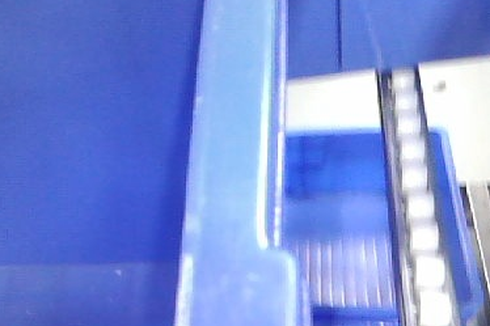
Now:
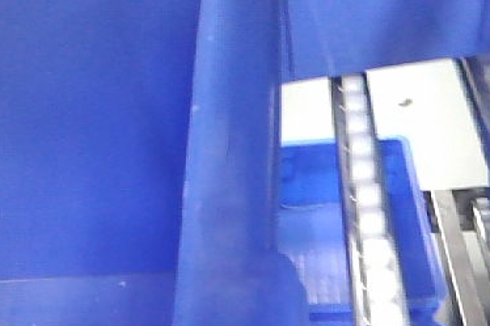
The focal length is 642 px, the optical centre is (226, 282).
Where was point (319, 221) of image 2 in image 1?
[349, 211]
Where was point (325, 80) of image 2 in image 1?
[372, 71]
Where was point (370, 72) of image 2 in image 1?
[422, 64]
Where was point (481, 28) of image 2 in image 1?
out of view
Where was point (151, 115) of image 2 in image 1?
hidden
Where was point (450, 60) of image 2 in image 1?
out of view
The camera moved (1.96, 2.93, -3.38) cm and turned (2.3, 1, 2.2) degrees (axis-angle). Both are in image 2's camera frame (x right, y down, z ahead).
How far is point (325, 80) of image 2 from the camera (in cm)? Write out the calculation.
In image 1: (372, 71)
Lens distortion: small
Without the rotation = (372, 71) rotated by (-2.3, -1, -2.2) degrees = (351, 95)
Shift in x = 351 − 325 = 26 px
Pixels from centre = 351 − 226 = 125 px
Depth = (focal length × move right − pixels from centre × move ahead) ÷ shift = (642 × 1.96 − 125 × (-3.38)) ÷ 26 = (1258.32 − (-422.5)) ÷ 26 = 1680.82 ÷ 26 = 64.6 cm
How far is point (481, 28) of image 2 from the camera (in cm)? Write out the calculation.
In image 1: out of view, so can't triangulate
Depth by eye ≈ 60.4 cm
